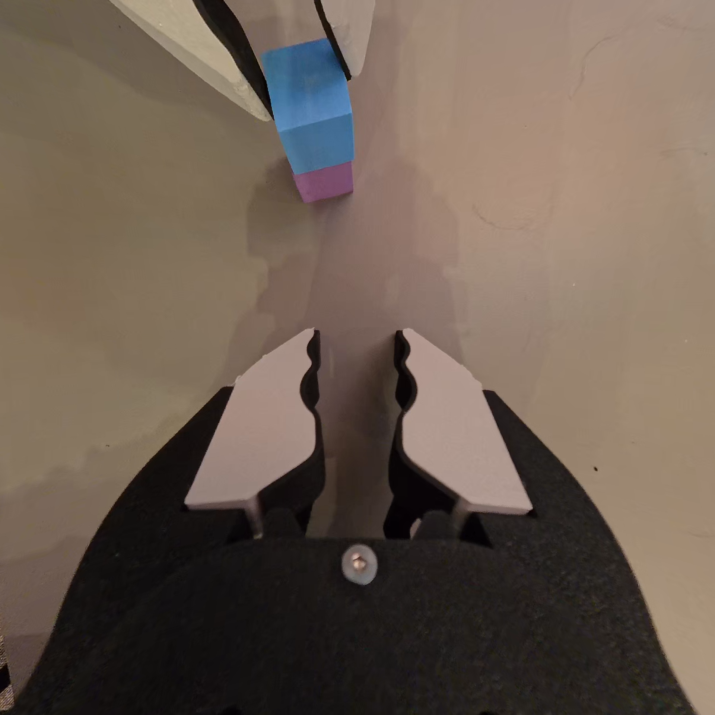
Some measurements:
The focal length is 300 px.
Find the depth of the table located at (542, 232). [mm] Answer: 143 millimeters
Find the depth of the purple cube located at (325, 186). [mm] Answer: 133 millimeters
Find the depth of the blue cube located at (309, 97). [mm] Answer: 96 millimeters
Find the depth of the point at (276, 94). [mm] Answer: 96 millimeters
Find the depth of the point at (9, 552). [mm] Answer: 155 millimeters
